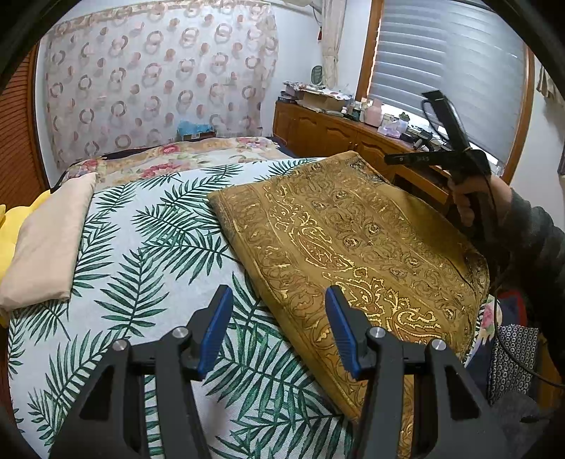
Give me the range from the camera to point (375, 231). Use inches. roughly 10.5 in
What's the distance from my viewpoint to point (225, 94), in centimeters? roughly 168.6 cm
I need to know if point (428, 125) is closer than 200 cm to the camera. yes
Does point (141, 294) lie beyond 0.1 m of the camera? yes
